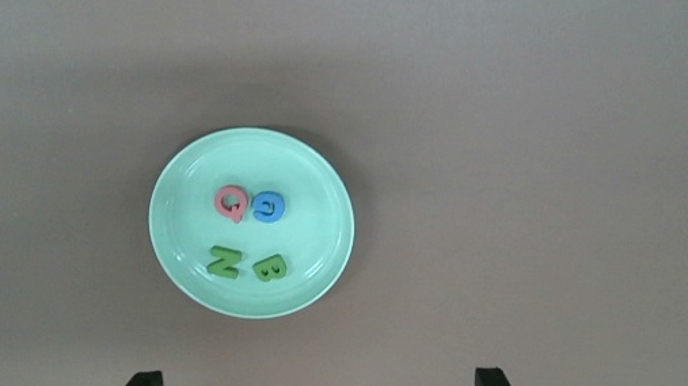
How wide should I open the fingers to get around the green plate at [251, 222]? Around 19.8 centimetres.
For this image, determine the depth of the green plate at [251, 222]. Around 53.1 centimetres.
